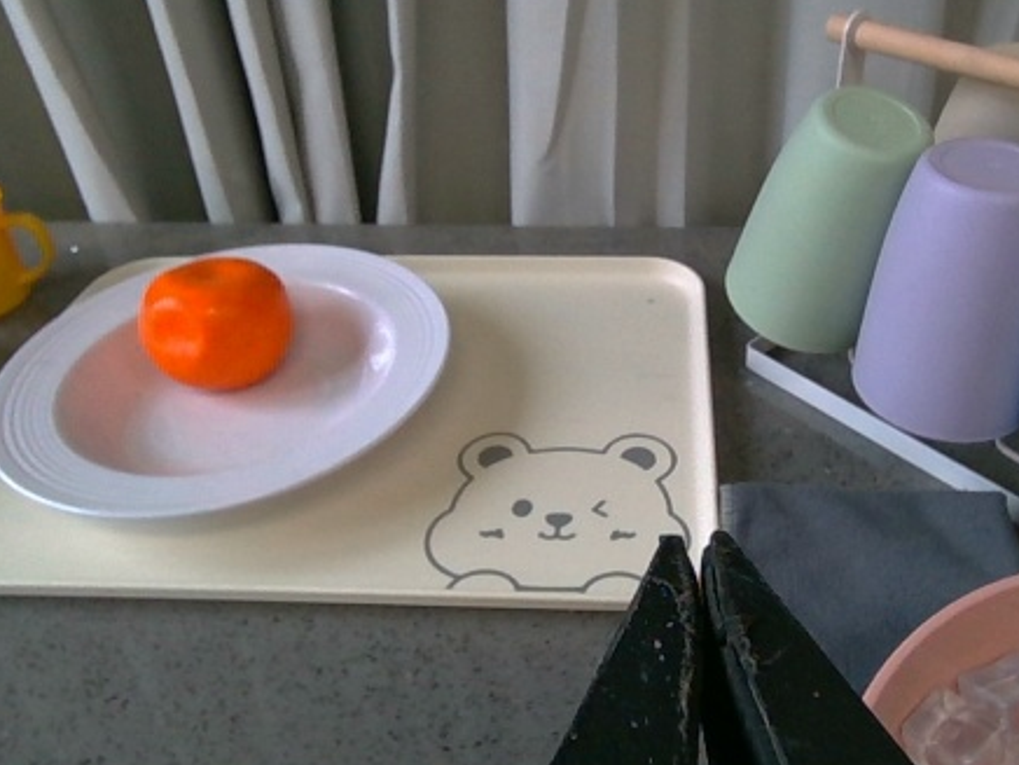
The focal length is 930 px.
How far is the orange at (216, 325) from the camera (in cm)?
47.6
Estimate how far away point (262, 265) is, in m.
0.544
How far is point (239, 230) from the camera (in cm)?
65.7
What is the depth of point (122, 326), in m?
0.498
